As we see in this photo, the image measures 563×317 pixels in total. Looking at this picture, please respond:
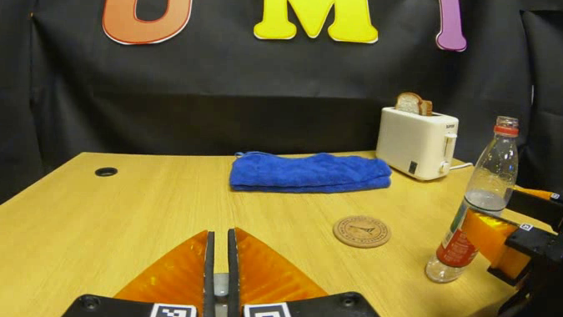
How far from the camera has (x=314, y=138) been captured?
29.71 inches

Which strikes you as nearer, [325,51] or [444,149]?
[444,149]

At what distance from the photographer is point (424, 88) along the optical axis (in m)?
0.725

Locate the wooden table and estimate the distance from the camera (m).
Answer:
(68, 227), 0.291 m

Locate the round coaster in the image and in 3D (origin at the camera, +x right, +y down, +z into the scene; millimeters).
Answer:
(361, 231), at (128, 130, 391)

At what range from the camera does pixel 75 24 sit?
506mm

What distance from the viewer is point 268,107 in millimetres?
692

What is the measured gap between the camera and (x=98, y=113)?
2.013 feet

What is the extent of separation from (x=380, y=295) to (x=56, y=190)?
565mm

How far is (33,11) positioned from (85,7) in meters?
0.205

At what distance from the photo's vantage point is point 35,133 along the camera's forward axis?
0.553 meters

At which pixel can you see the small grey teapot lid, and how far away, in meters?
[217,285], 0.099 meters

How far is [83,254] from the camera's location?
0.819ft

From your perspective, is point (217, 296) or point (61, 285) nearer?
point (217, 296)

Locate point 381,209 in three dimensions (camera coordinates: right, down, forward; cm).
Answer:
(18.7, 11.0, 46.3)

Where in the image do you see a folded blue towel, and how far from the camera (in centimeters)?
[310,172], 55.7 centimeters

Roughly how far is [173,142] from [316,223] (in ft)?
1.569

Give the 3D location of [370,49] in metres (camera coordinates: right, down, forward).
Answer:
(0.268, -0.331, 0.669)

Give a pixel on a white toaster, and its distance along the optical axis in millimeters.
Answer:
(417, 142), 568 millimeters

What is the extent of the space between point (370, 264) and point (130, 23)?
2.696ft

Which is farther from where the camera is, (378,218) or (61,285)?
(378,218)

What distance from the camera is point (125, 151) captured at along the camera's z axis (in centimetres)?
67.2
